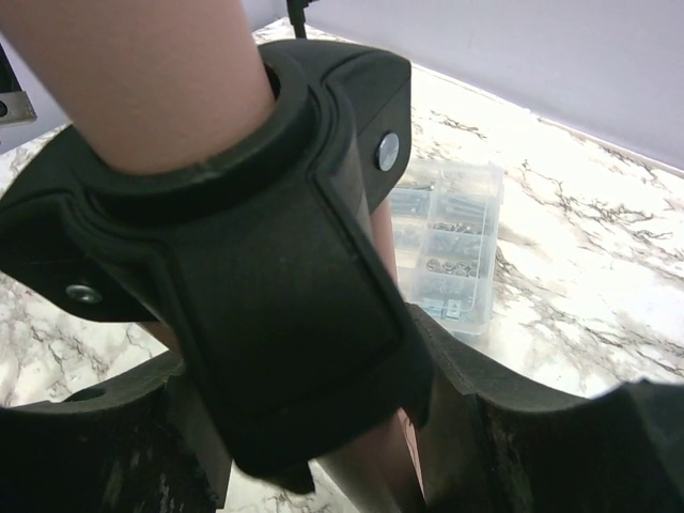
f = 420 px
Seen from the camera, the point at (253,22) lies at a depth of 89.4 cm.
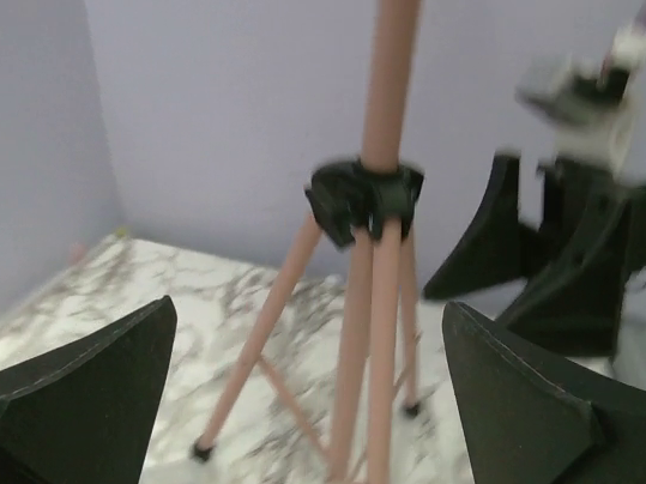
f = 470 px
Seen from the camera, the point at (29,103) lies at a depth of 57.5 cm.
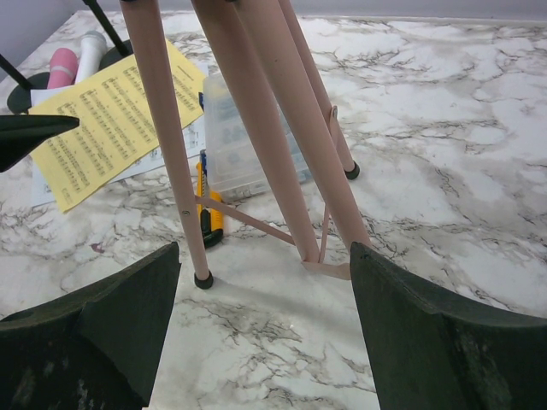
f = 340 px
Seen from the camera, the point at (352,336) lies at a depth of 30.8 cm.
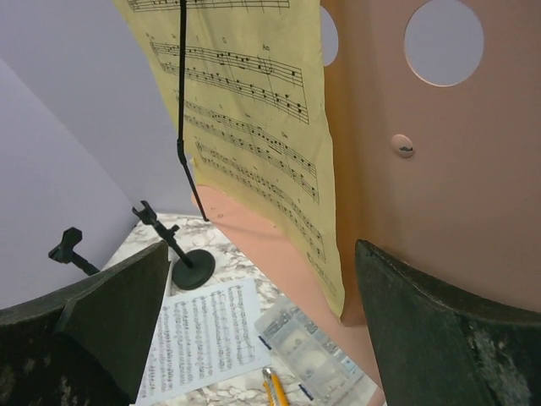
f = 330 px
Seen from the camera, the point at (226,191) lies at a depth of 29.3 cm.
